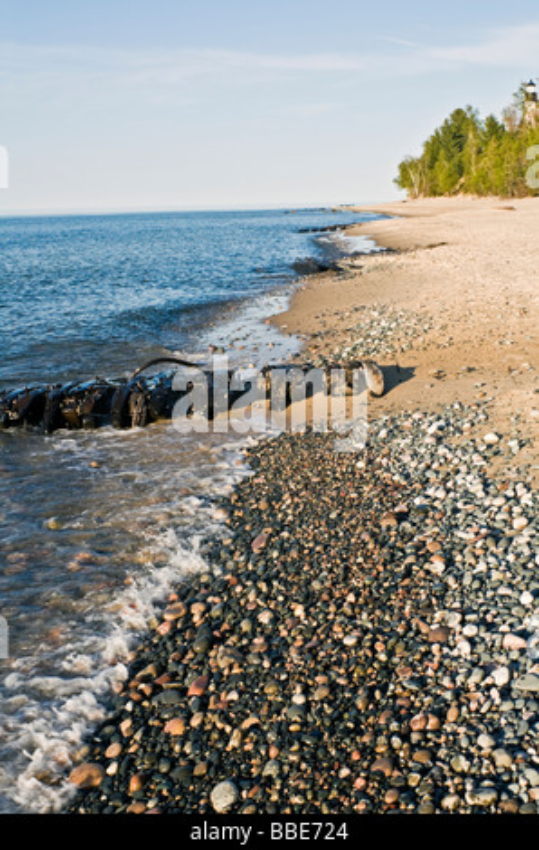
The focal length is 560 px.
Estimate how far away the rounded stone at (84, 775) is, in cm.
404.3
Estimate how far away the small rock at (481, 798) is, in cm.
337.7
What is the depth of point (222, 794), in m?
3.734
